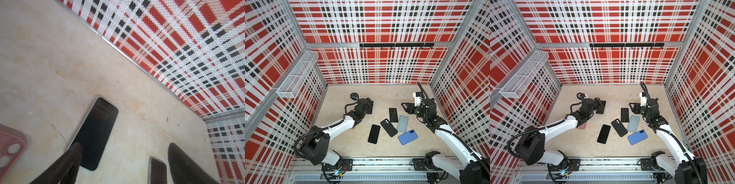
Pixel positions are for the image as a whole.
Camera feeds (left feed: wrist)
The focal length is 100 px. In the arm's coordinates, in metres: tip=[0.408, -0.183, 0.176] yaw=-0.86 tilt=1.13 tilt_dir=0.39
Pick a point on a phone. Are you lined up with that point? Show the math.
Phone: at (97, 133)
Going straight down, the gripper lands at: (77, 157)
Offset right in the image ≈ 0.034 m
Offset up in the image ≈ 0.044 m
Image right, in the arm's axes = (cos(yaw), sin(yaw)) = (cos(-0.86), sin(-0.86)) = (0.652, -0.758)
Image up, in the arm's axes = (-sin(yaw), cos(yaw)) = (0.758, 0.652)
Move = offset right × image right + offset up × image up = 0.034 × (0.652, -0.758) + 0.044 × (0.758, 0.652) = (0.056, 0.003) m
New position = tip + move = (0.408, -0.183) + (0.056, 0.003) = (0.464, -0.180) m
Distance to move = √(0.056² + 0.003²) = 0.056 m
Lined up (within 0.02 m)? 0.056 ≥ 0.02, so no
